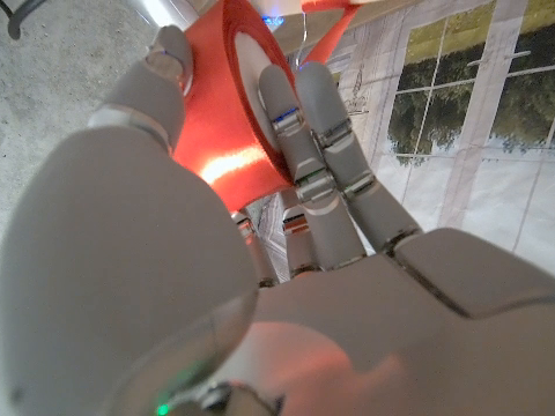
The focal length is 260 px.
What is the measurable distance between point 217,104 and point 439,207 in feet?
1.78

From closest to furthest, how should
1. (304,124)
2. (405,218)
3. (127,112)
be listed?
1. (127,112)
2. (405,218)
3. (304,124)

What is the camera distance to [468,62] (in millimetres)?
520

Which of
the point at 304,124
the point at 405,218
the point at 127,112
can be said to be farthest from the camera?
the point at 304,124

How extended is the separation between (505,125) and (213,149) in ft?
1.79

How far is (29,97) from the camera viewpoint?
0.61 metres

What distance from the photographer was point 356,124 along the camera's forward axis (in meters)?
0.71

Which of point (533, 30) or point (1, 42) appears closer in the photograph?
point (533, 30)

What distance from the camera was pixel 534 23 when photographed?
45.5cm

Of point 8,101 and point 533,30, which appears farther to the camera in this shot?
point 8,101

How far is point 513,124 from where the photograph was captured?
459 mm

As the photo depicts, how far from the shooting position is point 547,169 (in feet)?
1.39

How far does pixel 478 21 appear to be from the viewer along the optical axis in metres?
0.52

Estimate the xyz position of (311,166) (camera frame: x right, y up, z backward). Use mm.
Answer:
(14, 16, -111)

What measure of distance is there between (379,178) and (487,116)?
21.3 centimetres

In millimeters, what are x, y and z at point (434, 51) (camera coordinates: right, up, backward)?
(319, 297, -572)

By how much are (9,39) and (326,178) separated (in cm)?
89.4

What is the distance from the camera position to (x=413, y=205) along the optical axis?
575 millimetres

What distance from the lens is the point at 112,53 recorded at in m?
0.70

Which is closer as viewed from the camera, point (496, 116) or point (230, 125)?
point (230, 125)

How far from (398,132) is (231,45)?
0.59m

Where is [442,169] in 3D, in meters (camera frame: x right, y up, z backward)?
(0.317, 0.069, -0.536)

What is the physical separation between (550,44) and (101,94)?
96.1 centimetres
